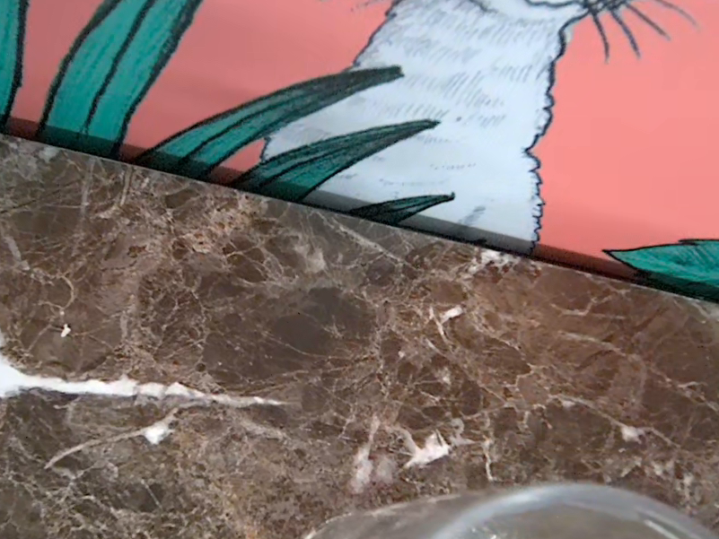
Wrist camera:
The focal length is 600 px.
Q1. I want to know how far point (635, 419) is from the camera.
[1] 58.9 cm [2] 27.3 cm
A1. 2

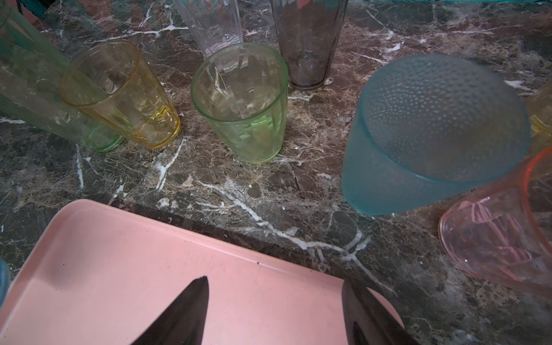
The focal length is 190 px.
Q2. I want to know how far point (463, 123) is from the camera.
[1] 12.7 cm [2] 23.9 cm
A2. 1

